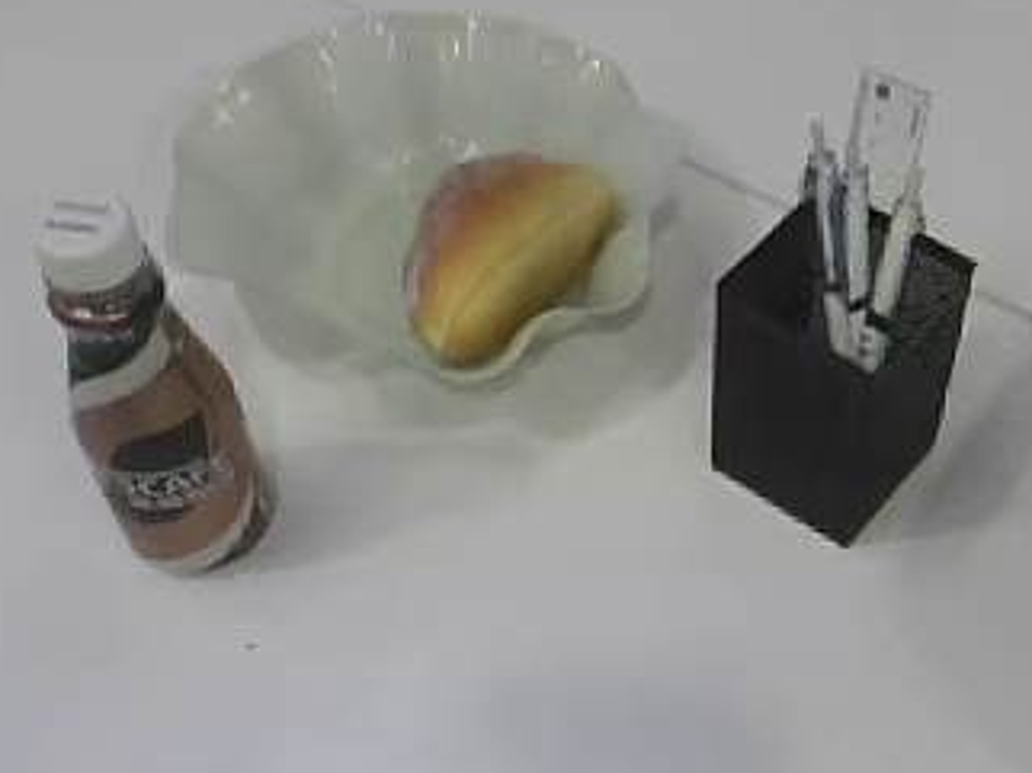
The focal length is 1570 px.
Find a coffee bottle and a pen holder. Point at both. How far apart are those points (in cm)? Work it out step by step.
Coffee bottle: at (158, 418), depth ≈ 55.4 cm
Pen holder: at (822, 434), depth ≈ 60.5 cm
Difference across the image ≈ 23.5 cm
Depth difference = 60.5 - 55.4 = 5.1 cm
Straight-line distance = sqrt(difference across the image^2 + depth difference^2) = sqrt(23.5^2 + 5.1^2) = 24.0 cm
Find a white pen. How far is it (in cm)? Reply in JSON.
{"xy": [908, 200], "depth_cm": 58.9}
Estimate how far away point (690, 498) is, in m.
0.663
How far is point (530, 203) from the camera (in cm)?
67.1
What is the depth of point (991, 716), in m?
0.610
